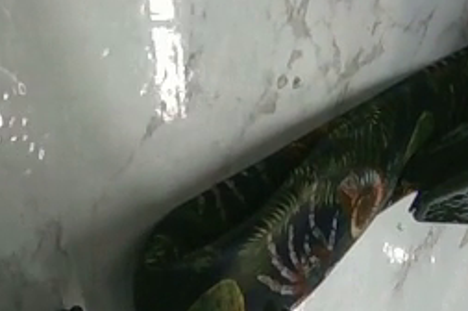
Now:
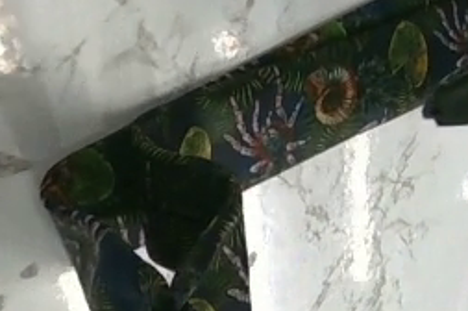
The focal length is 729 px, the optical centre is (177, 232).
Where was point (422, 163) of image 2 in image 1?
out of view
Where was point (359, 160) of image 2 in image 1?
out of view
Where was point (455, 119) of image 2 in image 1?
moved
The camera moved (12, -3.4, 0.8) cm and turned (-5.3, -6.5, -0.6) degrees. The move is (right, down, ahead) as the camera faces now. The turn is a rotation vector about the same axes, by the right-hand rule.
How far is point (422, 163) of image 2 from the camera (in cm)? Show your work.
Match in image 1: out of view, so can't triangulate
Estimated depth: about 30.1 cm
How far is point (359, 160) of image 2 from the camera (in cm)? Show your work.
Match in image 1: out of view, so can't triangulate
Estimated depth: about 27.3 cm
